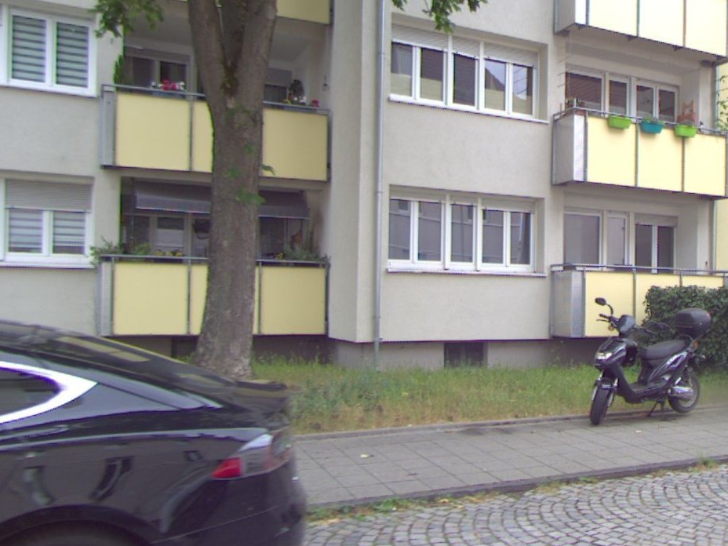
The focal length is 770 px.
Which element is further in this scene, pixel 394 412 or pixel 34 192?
pixel 34 192

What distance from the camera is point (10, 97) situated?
1391cm

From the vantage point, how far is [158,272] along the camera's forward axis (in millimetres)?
13944

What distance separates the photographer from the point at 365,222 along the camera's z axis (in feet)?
42.8

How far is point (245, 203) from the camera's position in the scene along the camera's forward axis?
9.20m

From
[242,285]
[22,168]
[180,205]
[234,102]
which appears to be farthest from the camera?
[180,205]

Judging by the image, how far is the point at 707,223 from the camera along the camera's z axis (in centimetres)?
1535

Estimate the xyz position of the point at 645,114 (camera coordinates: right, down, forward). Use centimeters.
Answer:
(523, -287, 1382)

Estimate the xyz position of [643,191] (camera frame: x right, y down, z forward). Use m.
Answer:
(5.69, -1.63, 15.12)

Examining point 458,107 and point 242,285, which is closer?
point 242,285

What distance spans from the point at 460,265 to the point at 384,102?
296cm

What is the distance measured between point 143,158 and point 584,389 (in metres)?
8.83

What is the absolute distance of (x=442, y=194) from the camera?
13.8m

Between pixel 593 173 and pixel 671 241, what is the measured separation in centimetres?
351

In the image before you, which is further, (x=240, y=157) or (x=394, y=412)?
(x=240, y=157)

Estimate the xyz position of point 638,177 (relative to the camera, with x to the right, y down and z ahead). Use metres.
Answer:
(5.16, -1.76, 13.98)

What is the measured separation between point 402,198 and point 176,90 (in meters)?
4.12

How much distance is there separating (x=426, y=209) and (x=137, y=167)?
4997 mm

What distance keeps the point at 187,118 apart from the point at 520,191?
5.94 meters

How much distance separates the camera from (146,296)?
45.6 feet

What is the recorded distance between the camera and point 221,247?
9.16 meters

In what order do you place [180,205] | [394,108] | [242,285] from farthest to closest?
[180,205], [394,108], [242,285]

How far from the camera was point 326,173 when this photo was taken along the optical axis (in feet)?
47.4
